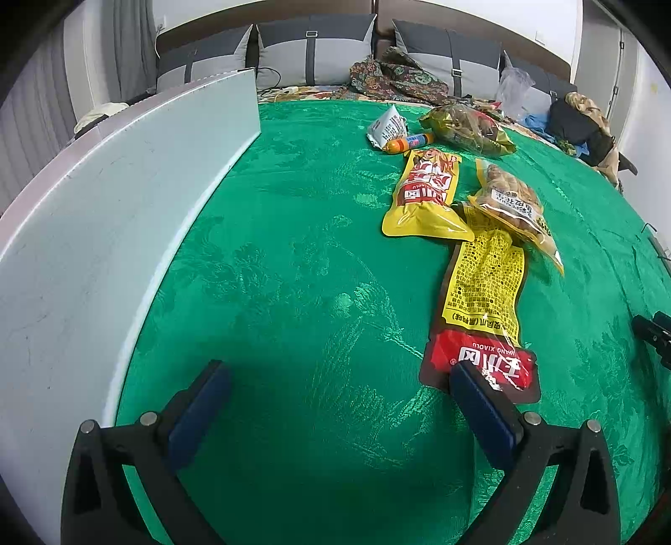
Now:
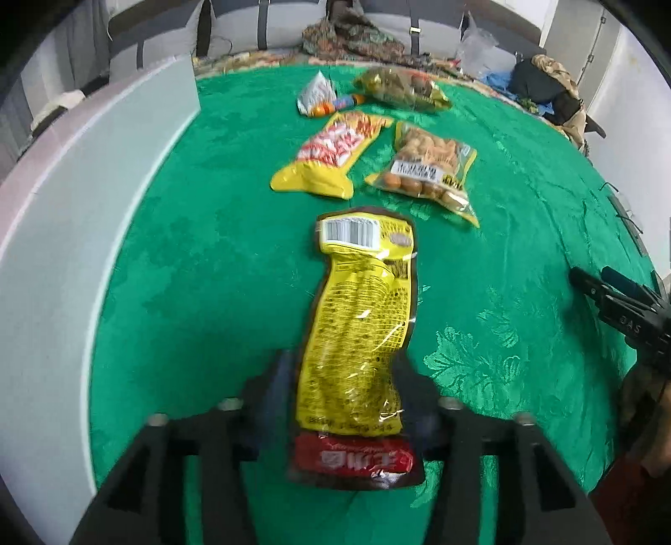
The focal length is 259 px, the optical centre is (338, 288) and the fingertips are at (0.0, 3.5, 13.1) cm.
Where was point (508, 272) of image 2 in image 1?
[588, 325]
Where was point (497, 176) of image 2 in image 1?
[565, 225]
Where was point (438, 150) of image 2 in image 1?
[523, 196]
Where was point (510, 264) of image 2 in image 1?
[589, 316]
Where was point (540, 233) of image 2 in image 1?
[606, 283]
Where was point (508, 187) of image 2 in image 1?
[575, 236]
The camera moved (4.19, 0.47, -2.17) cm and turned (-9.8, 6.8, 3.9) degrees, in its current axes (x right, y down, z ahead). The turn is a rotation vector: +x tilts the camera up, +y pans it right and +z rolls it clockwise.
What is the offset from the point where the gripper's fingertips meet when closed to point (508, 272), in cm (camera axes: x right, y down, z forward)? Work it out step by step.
Match in image 1: (588, 325)
Lens distortion: too large to triangulate
Depth by eye ≈ 16.7 cm
Right of the camera ≈ 13.0 cm
Down from the camera ≈ -1.2 cm
From the fingertips = (right, down, depth) - fingertips = (13.0, -1.2, 16.7) - (0.0, 3.5, 13.1) = (13.0, -4.7, 3.6) cm
If I closed now, would that point be between the fingertips? no
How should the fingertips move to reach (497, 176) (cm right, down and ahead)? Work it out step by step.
Match in image 1: (565, 225)
Lens distortion: too large to triangulate
Depth by eye ≈ 22.8 cm
Right of the camera ≈ 17.6 cm
Down from the camera ≈ -12.5 cm
From the fingertips = (right, down, depth) - fingertips = (17.6, -12.5, 22.8) - (0.0, 3.5, 13.1) = (17.6, -16.0, 9.7) cm
If I closed now, would that point be between the fingertips? no
